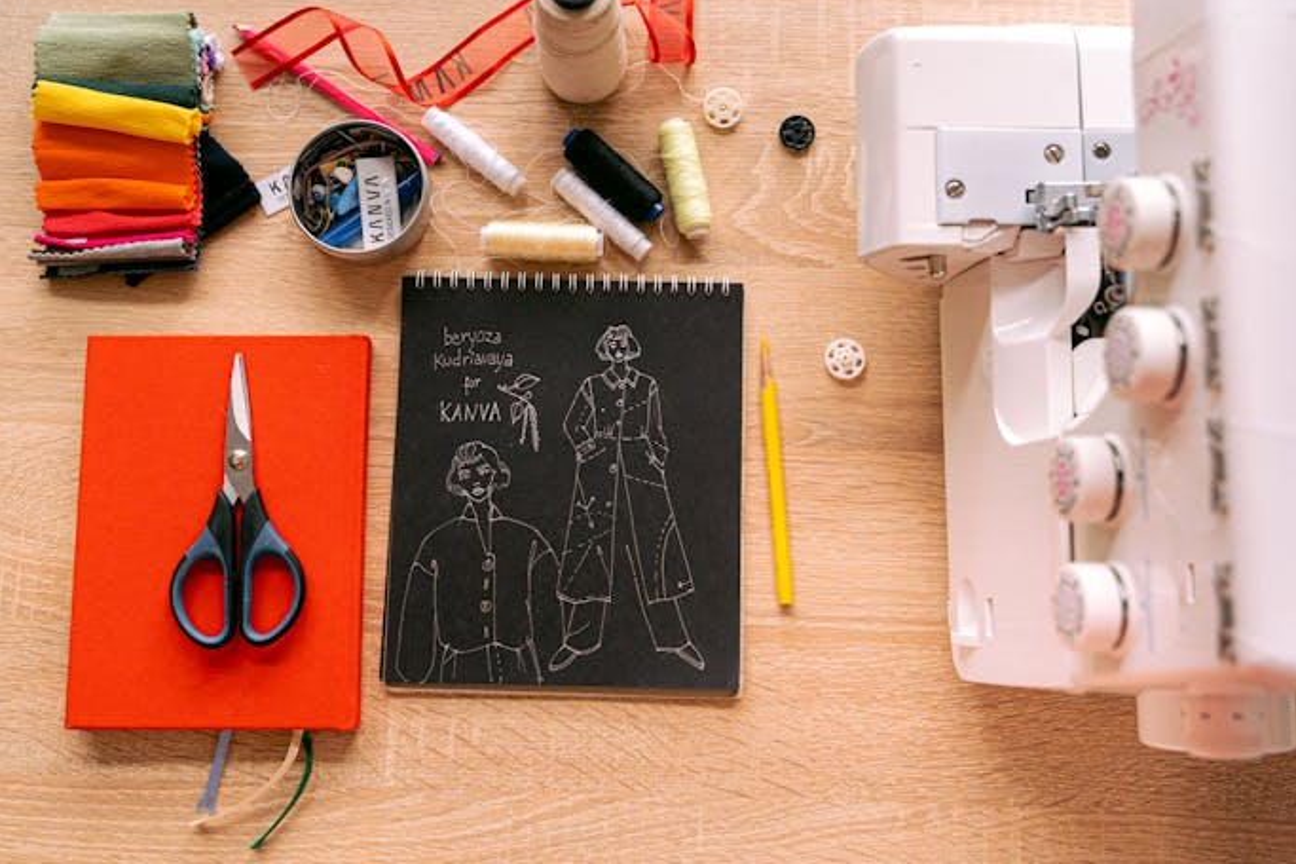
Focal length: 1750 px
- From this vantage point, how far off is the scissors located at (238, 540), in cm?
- 92.1cm
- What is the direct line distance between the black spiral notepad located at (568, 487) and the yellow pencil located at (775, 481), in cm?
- 10.9cm
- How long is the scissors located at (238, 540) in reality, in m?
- 0.151m
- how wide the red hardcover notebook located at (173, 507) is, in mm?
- 152mm
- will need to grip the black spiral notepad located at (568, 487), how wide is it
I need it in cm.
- 18.4cm
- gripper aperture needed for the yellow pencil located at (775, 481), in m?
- 0.008m
